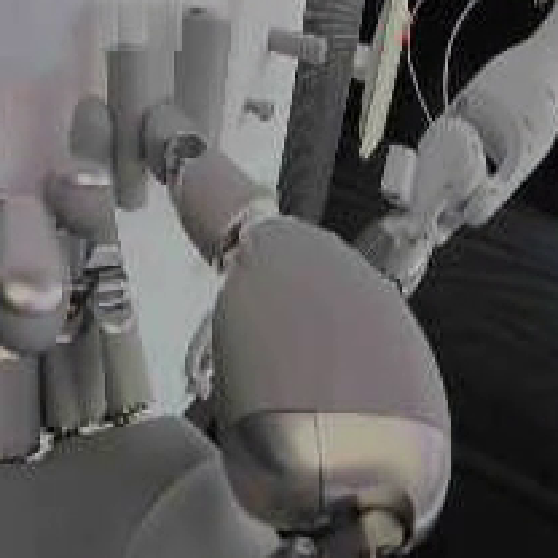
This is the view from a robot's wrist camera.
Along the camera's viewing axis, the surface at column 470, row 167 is 39.1 cm out.
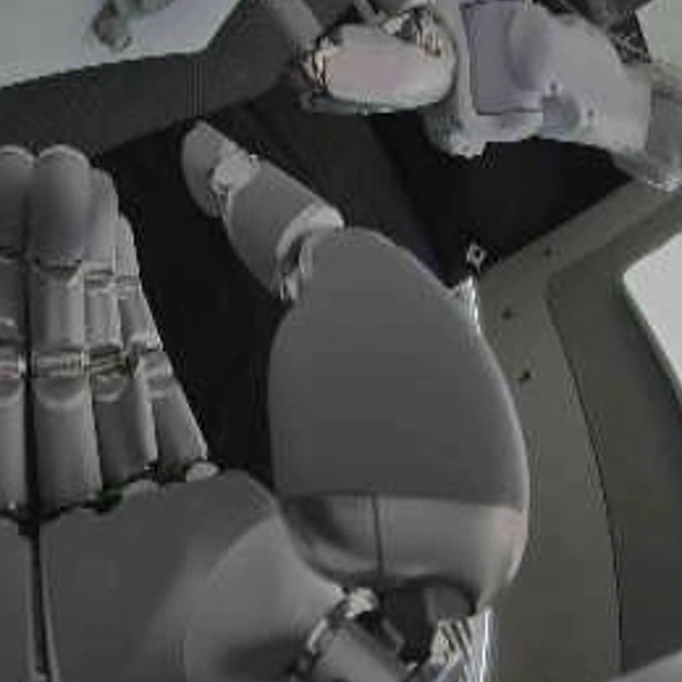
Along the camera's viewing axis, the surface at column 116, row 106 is 24.0 cm out.
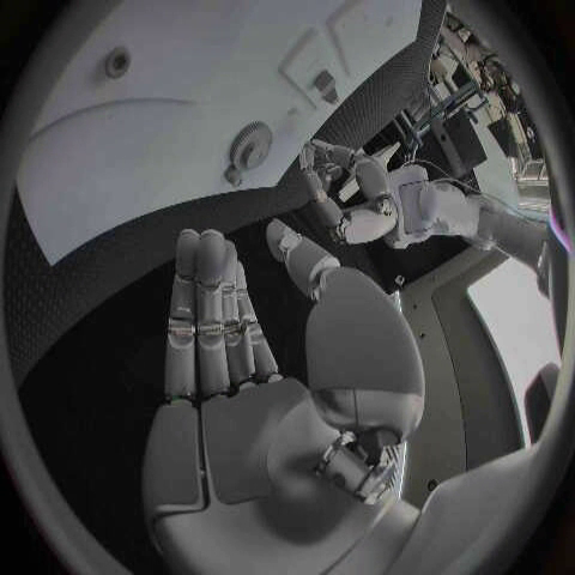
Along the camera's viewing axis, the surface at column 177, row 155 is 11.2 cm out.
